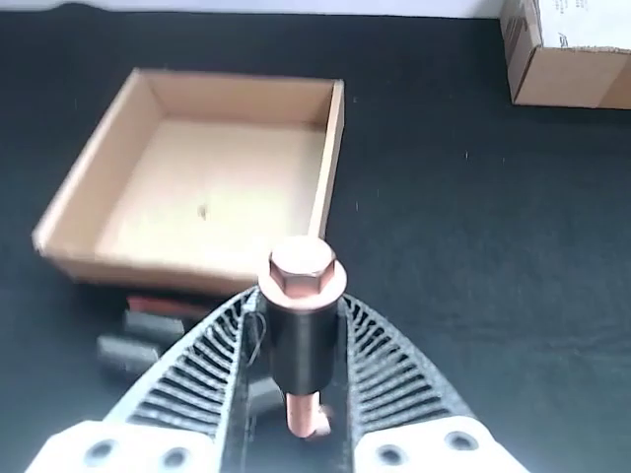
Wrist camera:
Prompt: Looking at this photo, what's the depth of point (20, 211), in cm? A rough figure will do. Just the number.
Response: 32

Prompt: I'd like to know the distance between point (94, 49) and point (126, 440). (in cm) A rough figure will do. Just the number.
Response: 44

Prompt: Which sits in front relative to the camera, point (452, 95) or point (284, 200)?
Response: point (284, 200)

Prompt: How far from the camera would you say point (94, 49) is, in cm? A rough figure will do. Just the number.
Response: 42

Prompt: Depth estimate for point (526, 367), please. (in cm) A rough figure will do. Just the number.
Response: 24

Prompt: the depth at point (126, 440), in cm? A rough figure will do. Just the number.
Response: 7

